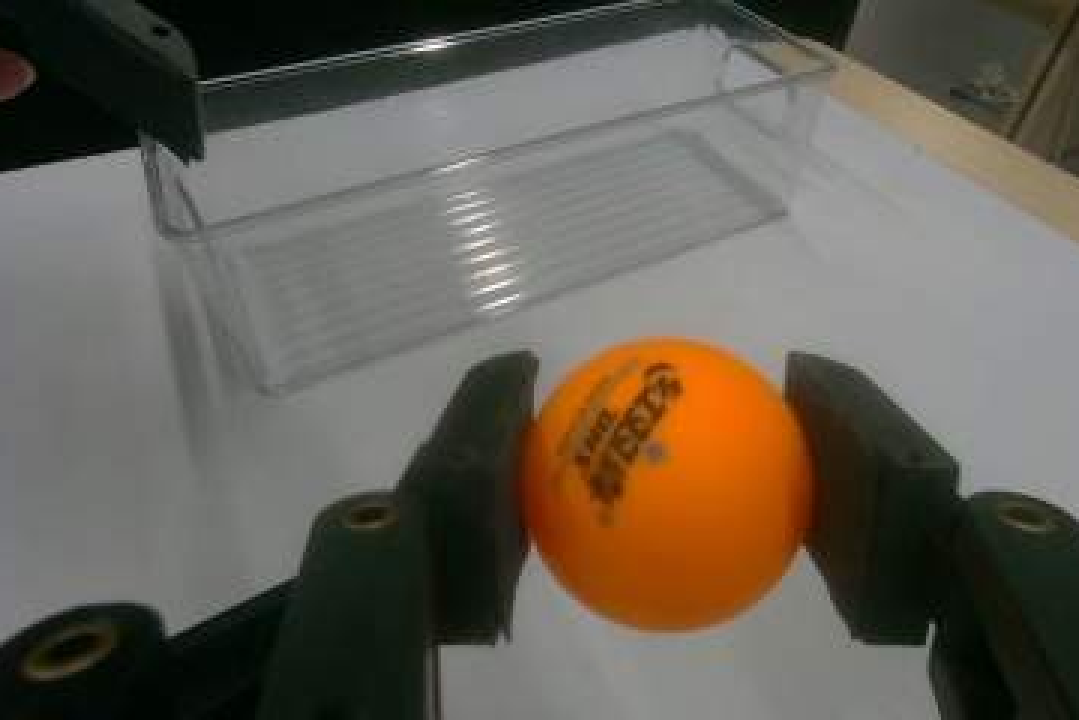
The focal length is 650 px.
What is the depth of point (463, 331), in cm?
26.3
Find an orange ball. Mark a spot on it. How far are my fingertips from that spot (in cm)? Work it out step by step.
Where the fingertips would meet: at (652, 397), depth ~ 11.2 cm
Orange ball: at (666, 457), depth ~ 7.4 cm
Ahead = object depth - fingertip depth = 7.4 - 11.2 = -3.8 cm
Right of the fingertips ~ -0.1 cm
Down from the fingertips ~ 0.5 cm
Straight-line distance = sqrt(ahead**2 + right**2 + down**2) = sqrt((-3.8)**2 + (-0.1)**2 + 0.5**2) = 3.8 cm
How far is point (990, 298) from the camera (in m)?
0.29
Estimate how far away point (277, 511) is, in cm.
20.7
